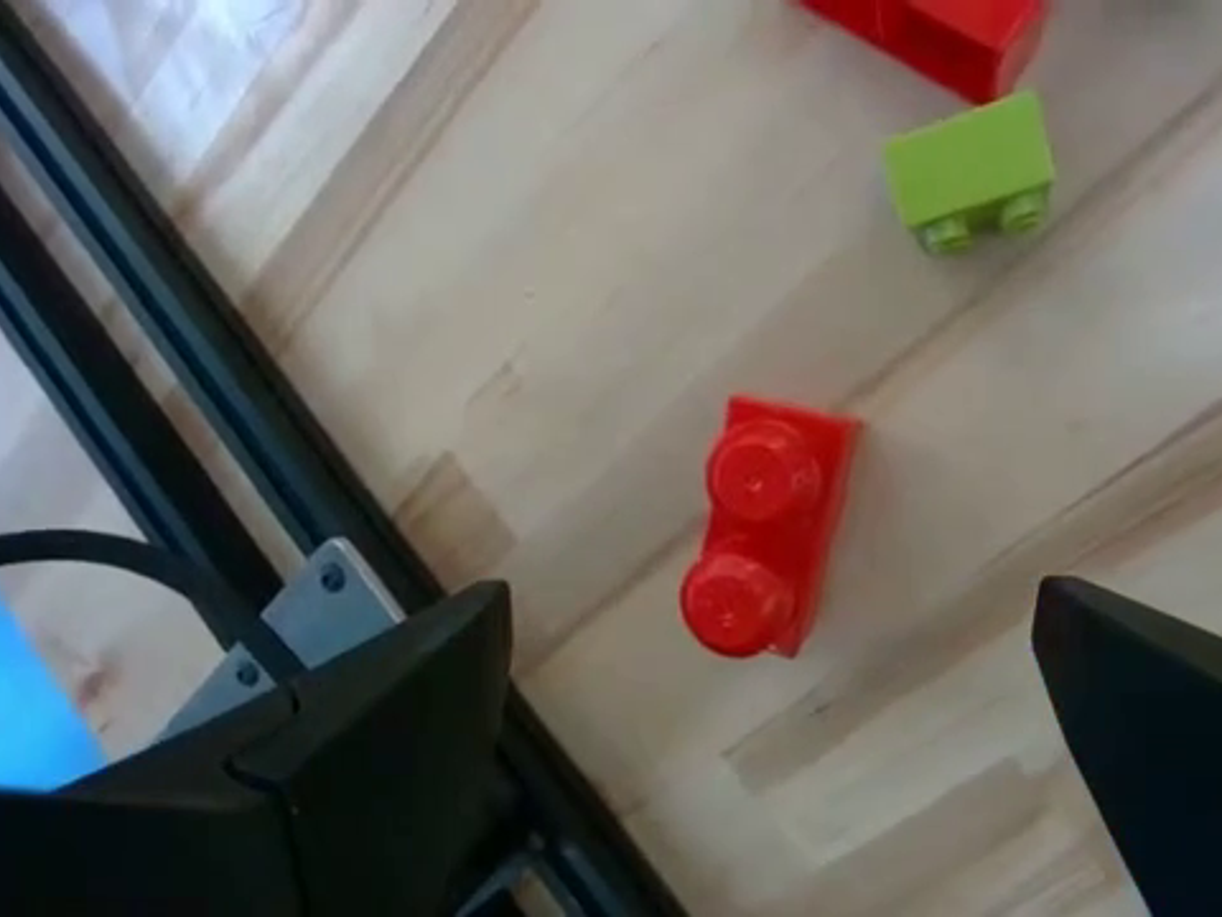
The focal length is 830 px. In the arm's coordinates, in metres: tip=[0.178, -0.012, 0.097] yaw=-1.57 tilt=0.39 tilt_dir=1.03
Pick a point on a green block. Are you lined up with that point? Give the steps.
Green block: at (973, 174)
Spot straight below the gripper: (890, 475)
Error right in the picture ≈ 0.019 m
Error up in the picture ≈ 0.070 m
Picture right, in the arm's axes = (cos(yaw), sin(yaw)) = (cos(-1.57), sin(-1.57)) = (0.001, -1.000)
Picture up, in the arm's axes = (-sin(yaw), cos(yaw)) = (1.000, 0.001)
Move = error right * picture right + error up * picture up = 0.019 * (0.001, -1.000) + 0.070 * (1.000, 0.001) = (0.070, -0.019) m
Goal = tip + move = (0.178, -0.012) + (0.070, -0.019) = (0.248, -0.031) m
Length of the move = sqrt(0.070^2 + (-0.019)^2) = 0.073 m
Lined up (within 0.02 m)? 0.073 >= 0.02, so no
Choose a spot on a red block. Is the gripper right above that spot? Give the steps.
Red block: at (770, 520)
Spot straight below the gripper: (890, 475)
Error right in the picture ≈ -0.024 m
Error up in the picture ≈ -0.007 m
Picture right, in the arm's axes = (cos(yaw), sin(yaw)) = (cos(-1.57), sin(-1.57)) = (0.001, -1.000)
Picture up, in the arm's axes = (-sin(yaw), cos(yaw)) = (1.000, 0.001)
Move = error right * picture right + error up * picture up = -0.024 * (0.001, -1.000) + (-0.007) * (1.000, 0.001) = (-0.007, 0.024) m
Goal = tip + move = (0.178, -0.012) + (-0.007, 0.024) = (0.171, 0.012) m
Length of the move = sqrt((-0.007)^2 + 0.024^2) = 0.025 m
Lined up (within 0.02 m)? 0.025 >= 0.02, so no
